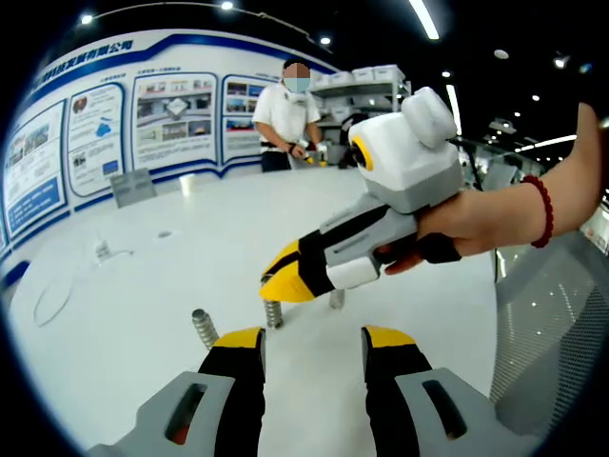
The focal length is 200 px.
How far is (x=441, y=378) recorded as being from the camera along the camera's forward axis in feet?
0.156

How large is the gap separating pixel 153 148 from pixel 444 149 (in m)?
2.233

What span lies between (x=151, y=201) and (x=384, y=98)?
12.038 ft

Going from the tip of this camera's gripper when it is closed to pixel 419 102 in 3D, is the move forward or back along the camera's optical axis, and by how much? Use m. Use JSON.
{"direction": "back", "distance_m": 0.031}

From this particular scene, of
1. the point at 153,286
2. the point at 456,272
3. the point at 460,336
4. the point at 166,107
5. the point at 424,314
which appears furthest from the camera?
the point at 166,107

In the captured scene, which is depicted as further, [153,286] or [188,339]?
[153,286]

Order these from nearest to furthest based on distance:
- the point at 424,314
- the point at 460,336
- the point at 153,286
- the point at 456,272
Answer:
1. the point at 460,336
2. the point at 424,314
3. the point at 153,286
4. the point at 456,272

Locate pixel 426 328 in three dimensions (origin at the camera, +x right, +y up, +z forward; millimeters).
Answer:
(129, -105, 177)

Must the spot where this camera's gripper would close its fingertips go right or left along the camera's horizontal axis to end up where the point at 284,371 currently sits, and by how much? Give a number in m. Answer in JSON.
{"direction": "left", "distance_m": 0.026}

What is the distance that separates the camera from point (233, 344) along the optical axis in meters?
0.080

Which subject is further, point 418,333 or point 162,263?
point 162,263

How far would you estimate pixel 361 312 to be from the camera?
21.0 cm

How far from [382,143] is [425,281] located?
23.2 cm

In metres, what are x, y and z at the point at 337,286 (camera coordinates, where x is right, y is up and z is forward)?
(0.018, -0.035, 0.130)

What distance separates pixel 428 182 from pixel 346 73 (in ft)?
9.188

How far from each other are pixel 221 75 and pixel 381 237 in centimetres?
252.4

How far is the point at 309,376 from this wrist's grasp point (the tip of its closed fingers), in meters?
0.067

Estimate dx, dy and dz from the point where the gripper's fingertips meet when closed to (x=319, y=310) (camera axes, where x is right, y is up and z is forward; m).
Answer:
(0.007, -0.028, 0.099)

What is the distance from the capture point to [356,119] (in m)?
2.074

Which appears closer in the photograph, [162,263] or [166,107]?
[162,263]

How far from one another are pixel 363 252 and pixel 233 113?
246.9cm

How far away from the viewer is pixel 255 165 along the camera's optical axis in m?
2.437

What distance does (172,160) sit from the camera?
1626 mm

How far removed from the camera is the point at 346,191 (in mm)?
759

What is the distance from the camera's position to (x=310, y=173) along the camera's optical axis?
1.213m

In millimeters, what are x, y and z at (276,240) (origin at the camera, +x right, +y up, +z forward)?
(-62, -13, 376)

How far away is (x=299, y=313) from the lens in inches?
8.28
